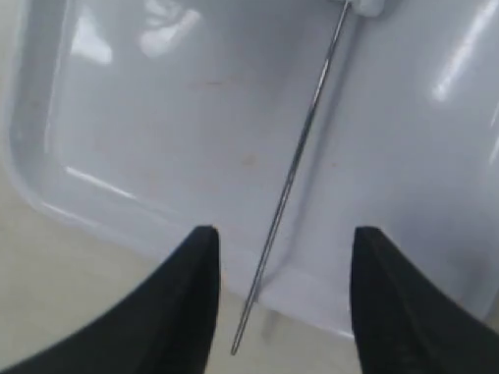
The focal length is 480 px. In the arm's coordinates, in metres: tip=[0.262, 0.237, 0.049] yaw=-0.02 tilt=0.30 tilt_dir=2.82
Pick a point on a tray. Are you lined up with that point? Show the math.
Tray: pixel (174, 34)
Spot straight below the gripper: (331, 178)
Error right in the image ≈ -0.063 m
Error up in the image ≈ 0.048 m
Image right, in the arm's axes = (cos(yaw), sin(yaw)) = (cos(-0.02), sin(-0.02)) = (1.000, -0.020)
Image up, in the arm's axes = (-sin(yaw), cos(yaw)) = (0.020, 1.000)
Move = error right × image right + error up × image up = -0.063 × (1.000, -0.020) + 0.048 × (0.020, 1.000) = (-0.062, 0.049) m
Goal = tip + move = (0.262, 0.237) + (-0.062, 0.049) = (0.200, 0.286) m
Length of the move = √((-0.062)² + 0.049²) = 0.079 m
Lined up (within 0.02 m)? 0.079 ≥ 0.02, so no
